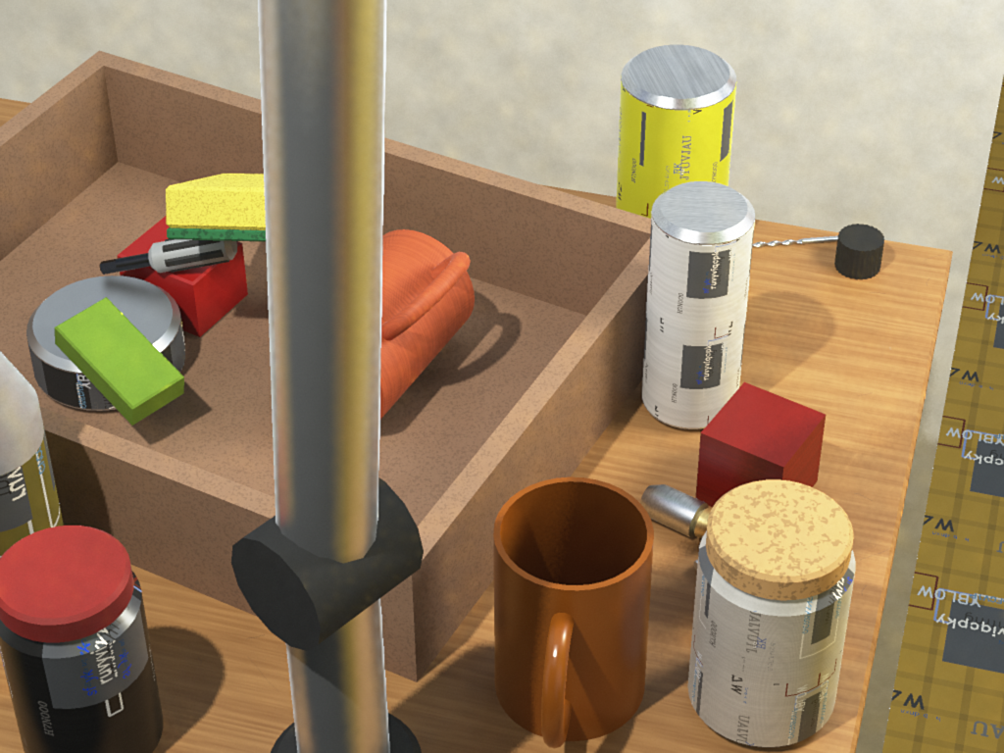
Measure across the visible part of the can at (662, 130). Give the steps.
Actual size ≈ 6.5 cm
Opposite edges: (619, 129), (731, 133)
Size in the image = √((731 − 619)² + (133 − 129)²) = 112 px
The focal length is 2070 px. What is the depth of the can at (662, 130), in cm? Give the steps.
Depth = focal length × actual size ÷ size in the image = 2070 × 6.5 ÷ 112 = 120.1 cm
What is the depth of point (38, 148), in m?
1.244
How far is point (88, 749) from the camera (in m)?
0.924
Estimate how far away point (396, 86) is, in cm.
166.3
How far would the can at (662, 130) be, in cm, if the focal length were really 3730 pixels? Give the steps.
Depth = focal length × actual size ÷ size in the image = 3730 × 6.5 ÷ 112 = 216.5 cm
